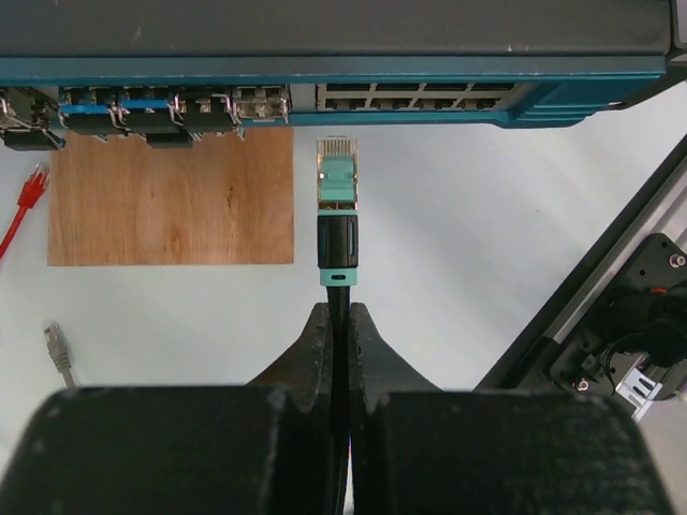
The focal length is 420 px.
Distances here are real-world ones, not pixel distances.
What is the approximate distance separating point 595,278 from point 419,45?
0.42m

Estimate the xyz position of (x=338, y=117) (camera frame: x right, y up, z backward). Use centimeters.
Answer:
(-0.3, 4.7, -13.9)

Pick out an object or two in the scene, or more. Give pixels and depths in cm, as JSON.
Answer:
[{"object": "switch", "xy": [322, 32], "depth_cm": 10.2}]

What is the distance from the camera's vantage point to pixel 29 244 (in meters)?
0.38

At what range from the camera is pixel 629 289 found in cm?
43.6

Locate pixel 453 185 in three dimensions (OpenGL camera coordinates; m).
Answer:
(0.109, 0.078, -0.430)

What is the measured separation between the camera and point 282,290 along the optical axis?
1.330 ft

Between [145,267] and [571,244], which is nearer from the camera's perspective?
[145,267]

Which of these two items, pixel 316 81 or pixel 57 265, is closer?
pixel 316 81

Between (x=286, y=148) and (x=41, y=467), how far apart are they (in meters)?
0.39

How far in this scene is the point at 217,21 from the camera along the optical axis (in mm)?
100

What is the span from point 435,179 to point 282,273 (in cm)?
18.0

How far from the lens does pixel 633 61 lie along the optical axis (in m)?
0.11

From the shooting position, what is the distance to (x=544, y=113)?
0.448 ft

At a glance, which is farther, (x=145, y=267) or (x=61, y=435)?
(x=145, y=267)

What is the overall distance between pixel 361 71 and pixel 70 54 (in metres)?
0.07

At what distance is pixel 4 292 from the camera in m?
0.38

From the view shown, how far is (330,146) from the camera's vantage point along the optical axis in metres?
0.12
